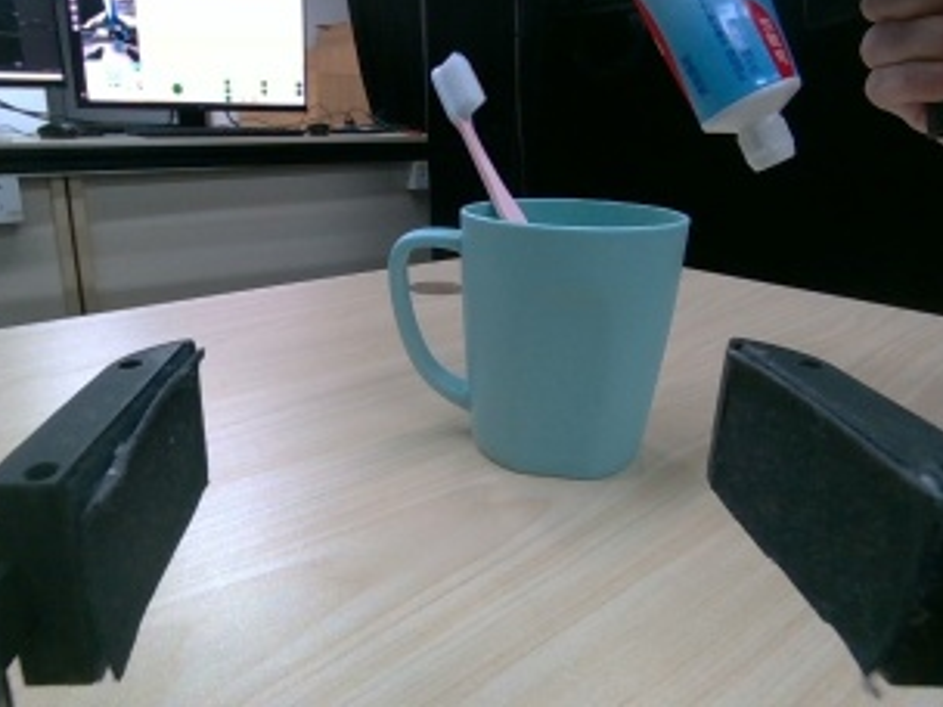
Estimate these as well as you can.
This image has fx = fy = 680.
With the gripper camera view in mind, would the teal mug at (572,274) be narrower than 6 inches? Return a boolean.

True

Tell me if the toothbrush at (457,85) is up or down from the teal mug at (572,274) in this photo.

Up

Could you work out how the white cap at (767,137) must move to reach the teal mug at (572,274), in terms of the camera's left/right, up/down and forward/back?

Left by 3.3 inches, down by 2.2 inches and back by 1.1 inches

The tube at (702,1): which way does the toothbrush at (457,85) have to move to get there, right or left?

Right

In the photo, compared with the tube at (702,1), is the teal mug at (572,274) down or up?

Down

